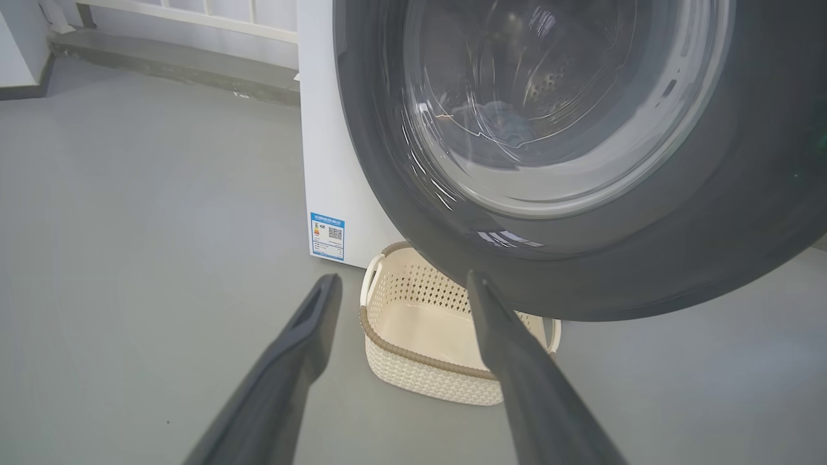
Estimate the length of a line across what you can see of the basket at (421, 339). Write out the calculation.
True size ~ 23.1 cm
Opposite edges: (389, 247), (442, 398)
Size in pixels = sqrt((442 - 389)**2 + (398 - 247)**2) = 160 px
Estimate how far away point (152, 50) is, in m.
1.09
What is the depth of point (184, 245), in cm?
59.5
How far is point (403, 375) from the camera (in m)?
0.42
